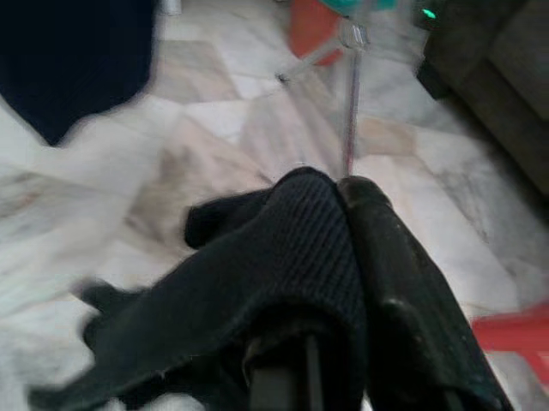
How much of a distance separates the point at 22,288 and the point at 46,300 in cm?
5.1

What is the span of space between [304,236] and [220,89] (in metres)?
0.968

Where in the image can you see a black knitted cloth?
[258,283]

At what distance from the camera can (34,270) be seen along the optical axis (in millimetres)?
668

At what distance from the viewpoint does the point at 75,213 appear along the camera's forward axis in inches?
29.62

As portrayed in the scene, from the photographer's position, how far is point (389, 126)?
102.3cm

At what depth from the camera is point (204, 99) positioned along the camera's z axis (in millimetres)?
937

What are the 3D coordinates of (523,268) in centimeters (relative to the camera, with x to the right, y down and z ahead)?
(62.1, 17.0, 88.0)

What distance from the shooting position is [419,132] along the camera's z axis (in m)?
1.036

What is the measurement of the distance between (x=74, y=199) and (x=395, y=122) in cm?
87.0

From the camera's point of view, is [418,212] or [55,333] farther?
[418,212]

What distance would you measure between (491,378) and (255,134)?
0.878 metres

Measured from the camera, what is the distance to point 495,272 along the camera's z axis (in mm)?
859

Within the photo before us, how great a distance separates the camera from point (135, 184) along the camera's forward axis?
2.630 feet

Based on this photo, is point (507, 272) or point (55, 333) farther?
point (507, 272)

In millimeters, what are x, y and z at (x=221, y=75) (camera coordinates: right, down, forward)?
(-154, -354, 988)

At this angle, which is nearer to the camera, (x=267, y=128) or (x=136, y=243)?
(x=136, y=243)

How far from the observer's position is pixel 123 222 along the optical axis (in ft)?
2.490
